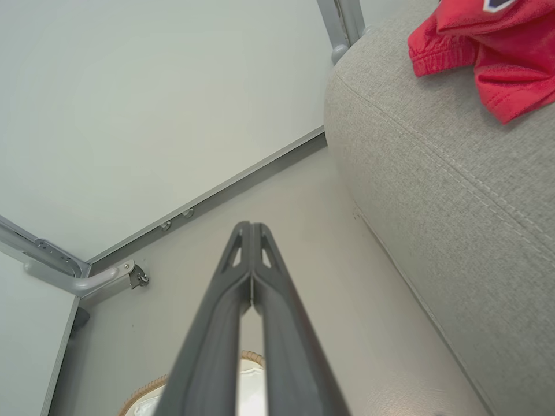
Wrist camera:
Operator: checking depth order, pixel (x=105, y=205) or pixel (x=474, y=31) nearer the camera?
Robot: Pixel (x=474, y=31)
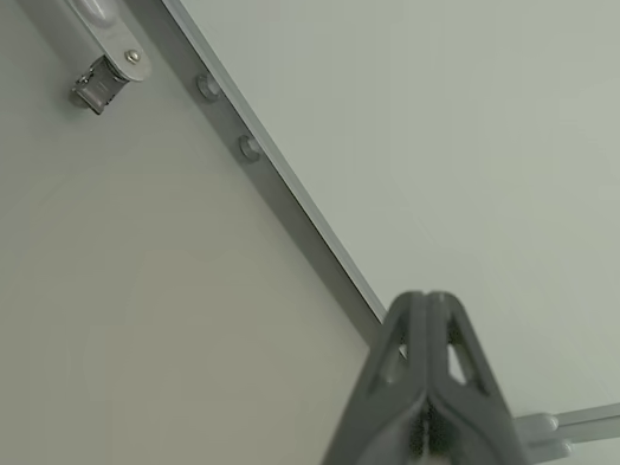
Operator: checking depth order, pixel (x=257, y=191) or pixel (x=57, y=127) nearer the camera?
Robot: Pixel (x=57, y=127)
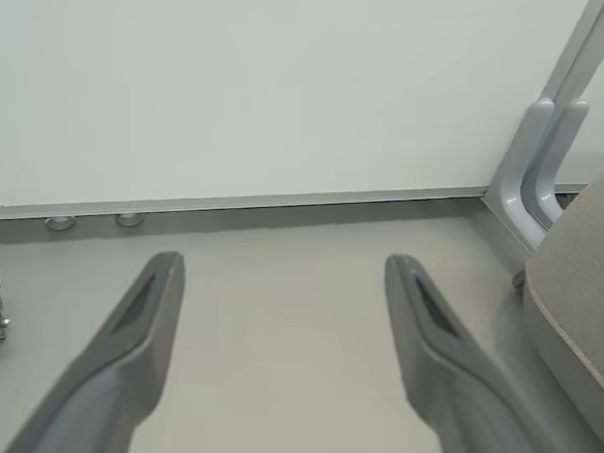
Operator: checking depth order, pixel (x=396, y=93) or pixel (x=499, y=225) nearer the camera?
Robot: Pixel (x=396, y=93)
